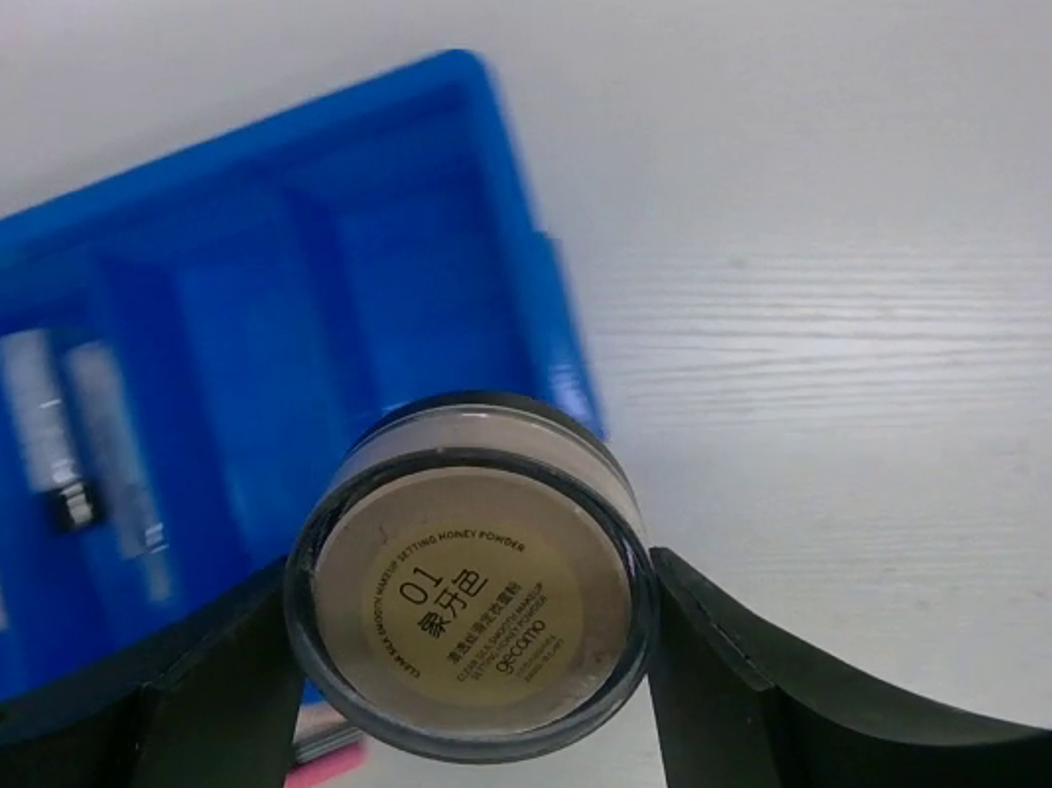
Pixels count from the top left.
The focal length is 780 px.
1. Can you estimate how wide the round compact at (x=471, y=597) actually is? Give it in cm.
5.9 cm
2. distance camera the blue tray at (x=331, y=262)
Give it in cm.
32.8 cm
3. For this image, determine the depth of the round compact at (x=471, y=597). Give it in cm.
12.6 cm
